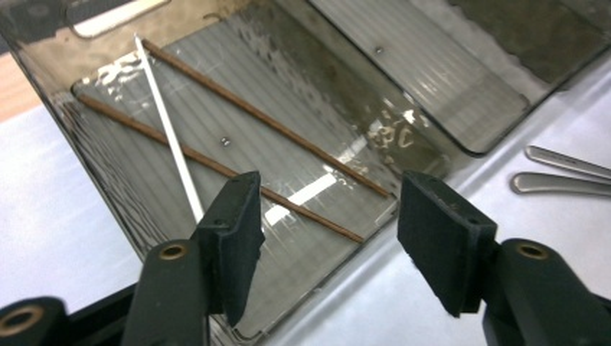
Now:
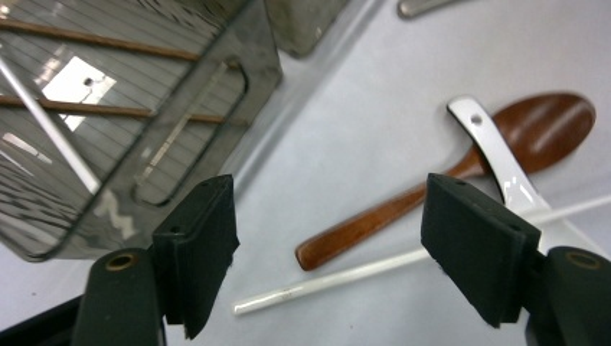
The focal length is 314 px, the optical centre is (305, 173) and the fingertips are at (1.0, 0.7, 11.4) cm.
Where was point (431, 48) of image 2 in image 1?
[532, 229]
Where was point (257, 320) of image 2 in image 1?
out of view
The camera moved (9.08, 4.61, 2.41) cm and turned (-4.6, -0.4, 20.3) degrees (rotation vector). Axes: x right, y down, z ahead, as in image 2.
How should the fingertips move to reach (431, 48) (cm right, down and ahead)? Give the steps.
Same point in image 1: (532, 229)
Lens distortion: small
Without the rotation = (532, 229) rotated by (4.6, 0.4, -20.3) degrees = (536, 121)
Shift in x = 536 - 431 = 105 px
Pixels from centre = 536 - 305 = 231 px
Depth = (focal length · move right - pixels from centre · move ahead) / shift = (314 · 9.08 - 231 · 2.41) / 105 = (2851.12 - 556.71) / 105 = 2294.41 / 105 = 21.9 cm
Right of the camera = (x - centre x) · depth / focal length = (431 - 305) · 21.9 / 314 = 8.8 cm
Down from the camera = (y - centre y) · depth / focal length = (48 - 173) · 21.9 / 314 = -8.7 cm
Offset = (right, down, depth) - fingertips = (8.8, -8.7, 21.9) - (1.0, 0.7, 11.4) = (7.8, -9.4, 10.5) cm
Would closing now pinch that exact spot? no
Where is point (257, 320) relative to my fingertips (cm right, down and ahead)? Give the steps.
Same point in image 1: out of view, so can't triangulate
Depth ≈ 17.2 cm
Right of the camera = (x - centre x) · depth / focal length = (257 - 305) · 17.2 / 314 = -2.6 cm
Down from the camera = (y - centre y) · depth / focal length = (320 - 173) · 17.2 / 314 = 8.1 cm
Offset = (right, down, depth) - fingertips = (-2.6, 8.1, 17.2) - (1.0, 0.7, 11.4) = (-3.6, 7.4, 5.8) cm
Would closing now pinch that exact spot? no
